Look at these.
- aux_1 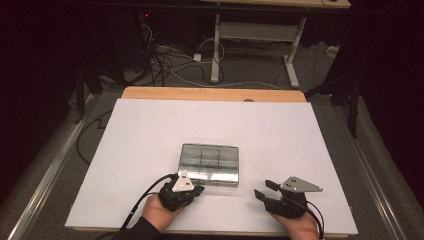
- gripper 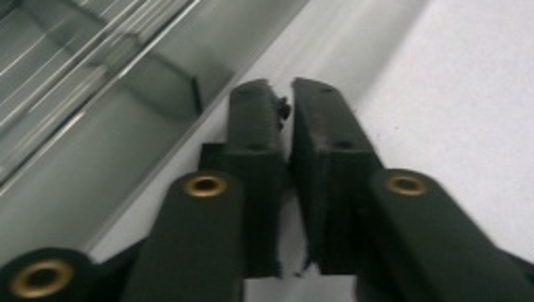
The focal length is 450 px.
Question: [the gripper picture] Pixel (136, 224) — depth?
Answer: Around 96 millimetres.

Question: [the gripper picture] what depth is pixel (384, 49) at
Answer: Roughly 126 millimetres.

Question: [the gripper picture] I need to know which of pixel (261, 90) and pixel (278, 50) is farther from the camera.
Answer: Pixel (278, 50) is the more distant one.

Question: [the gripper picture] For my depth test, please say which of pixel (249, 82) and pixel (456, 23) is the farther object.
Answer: Pixel (456, 23) is deeper.

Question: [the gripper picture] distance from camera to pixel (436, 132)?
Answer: I'd estimate 115 millimetres.

